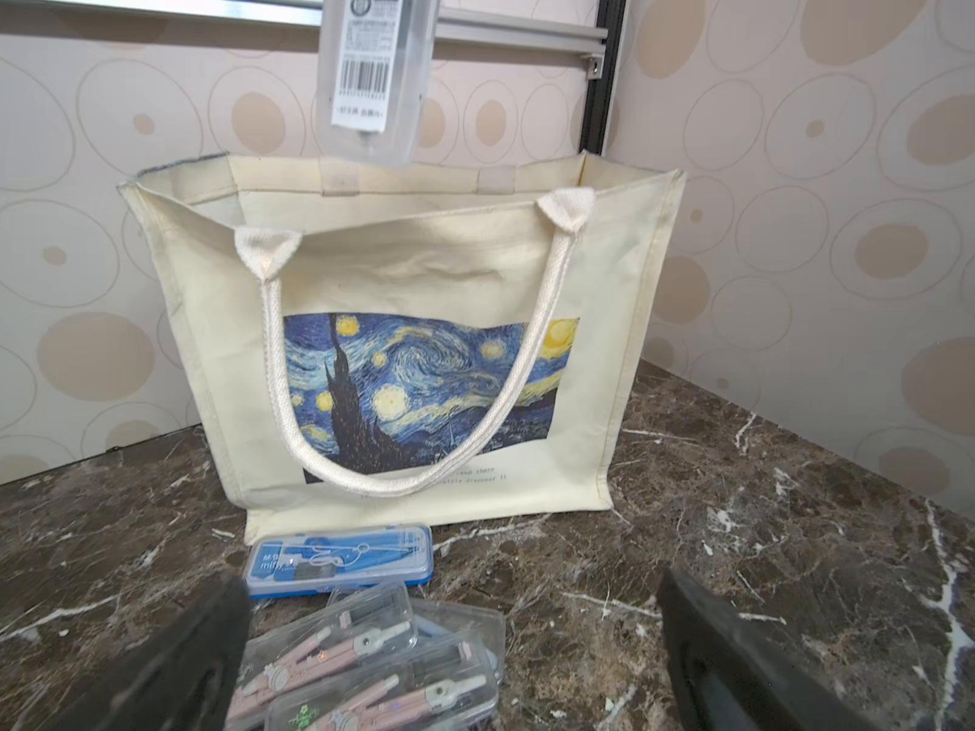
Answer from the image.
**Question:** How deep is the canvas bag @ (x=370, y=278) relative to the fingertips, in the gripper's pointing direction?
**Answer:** The canvas bag is 20.9 cm ahead.

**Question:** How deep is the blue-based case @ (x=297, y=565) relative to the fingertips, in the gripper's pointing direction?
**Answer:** The blue-based case is 17.5 cm ahead.

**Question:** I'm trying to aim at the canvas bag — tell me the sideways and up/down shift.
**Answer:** Move the gripper 5.6 cm to the left and 1.2 cm up.

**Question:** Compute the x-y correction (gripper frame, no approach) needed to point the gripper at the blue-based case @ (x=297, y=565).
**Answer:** In the gripper's own frame, pointing the fingers straight at the blue-based case @ (x=297, y=565) calls for a shift of 13.2 cm to the left and 20.9 cm down.

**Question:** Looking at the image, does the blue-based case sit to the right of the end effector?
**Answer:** No

